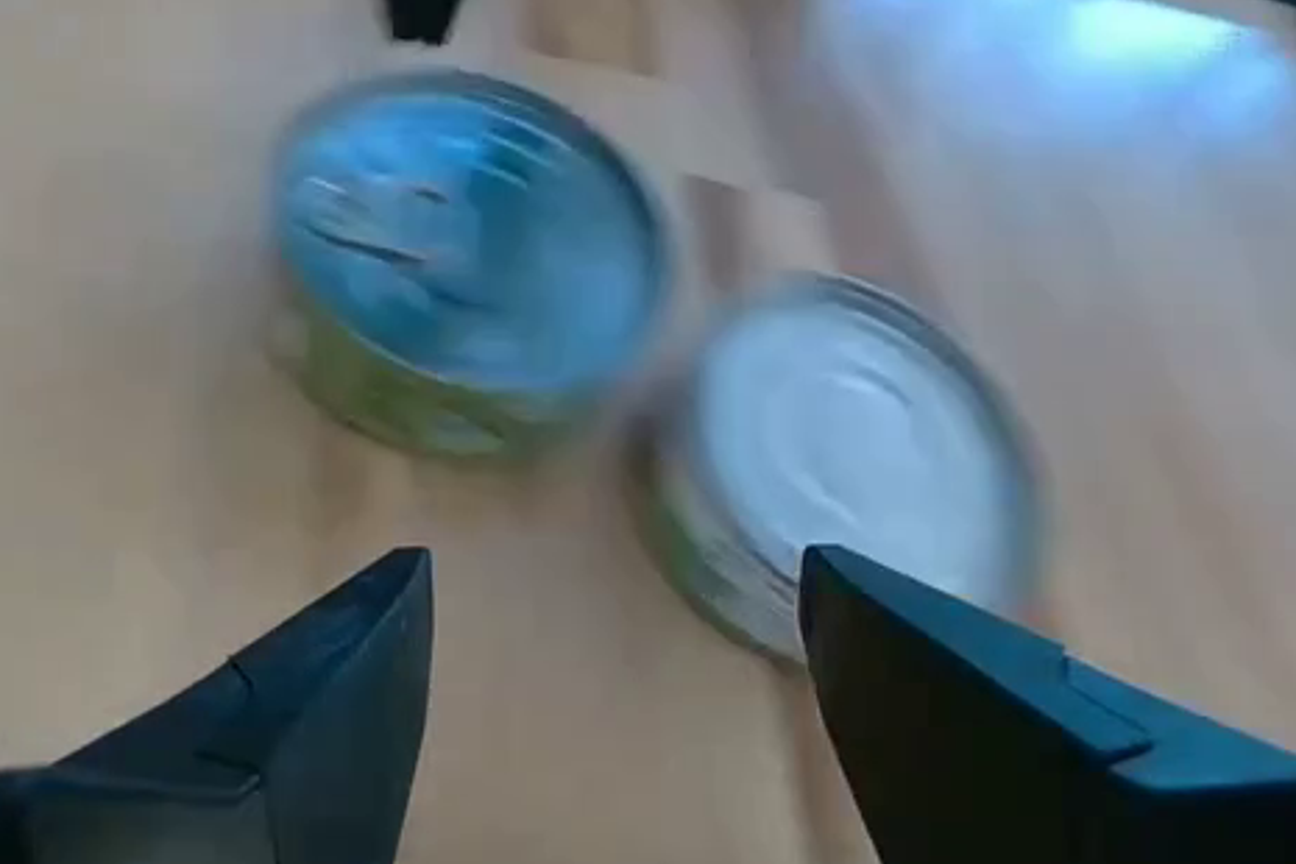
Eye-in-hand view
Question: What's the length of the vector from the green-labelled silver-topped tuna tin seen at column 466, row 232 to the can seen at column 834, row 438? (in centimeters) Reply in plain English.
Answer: Just about 8.9 centimetres.

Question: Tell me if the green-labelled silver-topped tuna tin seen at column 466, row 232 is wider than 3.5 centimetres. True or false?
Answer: true

